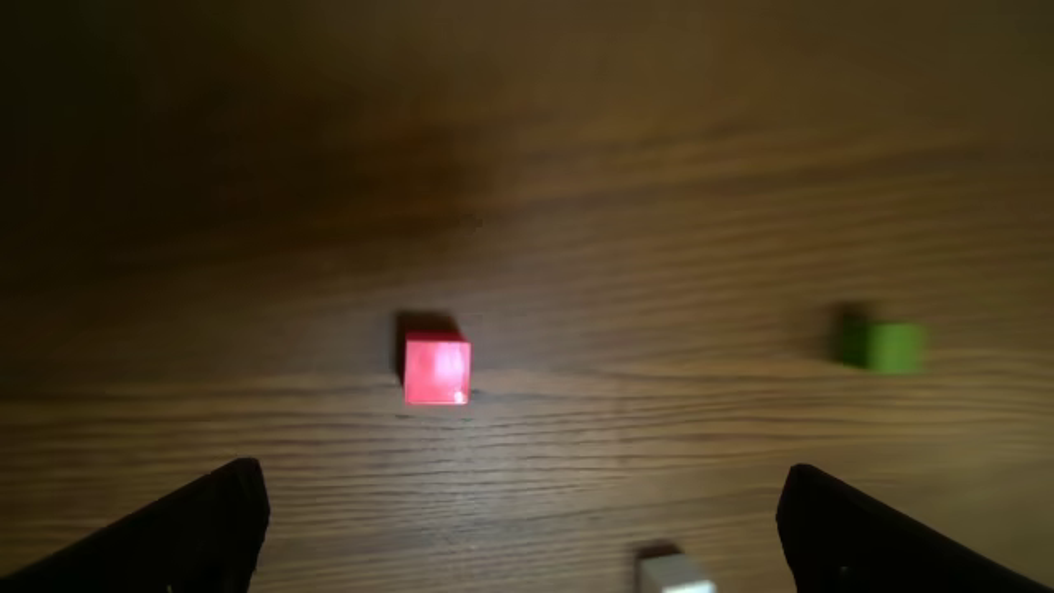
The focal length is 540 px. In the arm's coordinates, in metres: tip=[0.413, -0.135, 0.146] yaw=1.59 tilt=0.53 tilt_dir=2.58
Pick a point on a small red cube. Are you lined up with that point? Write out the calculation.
Small red cube: at (437, 369)
Going straight down, the gripper lands at: (441, 372)
Offset right in the image: about -0.002 m
Offset up in the image: about 0.001 m
Image right, in the arm's axes = (cos(yaw), sin(yaw)) = (cos(1.59), sin(1.59)) = (-0.019, 1.000)
Image up, in the arm's axes = (-sin(yaw), cos(yaw)) = (-1.000, -0.019)
Move = offset right * image right + offset up * image up = -0.002 * (-0.019, 1.000) + 0.001 * (-1.000, -0.019) = (-0.001, -0.002) m
Goal = tip + move = (0.413, -0.135) + (-0.001, -0.002) = (0.412, -0.137) m
Length of the move = sqrt((-0.001)^2 + (-0.002)^2) = 0.002 m
Lined up (within 0.02 m)? 0.002 < 0.02, so yes
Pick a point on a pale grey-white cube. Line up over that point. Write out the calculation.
Pale grey-white cube: at (676, 567)
Going straight down, the gripper lands at: (441, 372)
Offset right in the image: about 0.120 m
Offset up in the image: about -0.106 m
Image right, in the arm's axes = (cos(yaw), sin(yaw)) = (cos(1.59), sin(1.59)) = (-0.019, 1.000)
Image up, in the arm's axes = (-sin(yaw), cos(yaw)) = (-1.000, -0.019)
Move = offset right * image right + offset up * image up = 0.120 * (-0.019, 1.000) + (-0.106) * (-1.000, -0.019) = (0.104, 0.122) m
Goal = tip + move = (0.413, -0.135) + (0.104, 0.122) = (0.517, -0.013) m
Length of the move = sqrt(0.104^2 + 0.122^2) = 0.160 m
Lined up before the move (within 0.02 m)? 0.160 >= 0.02, so no
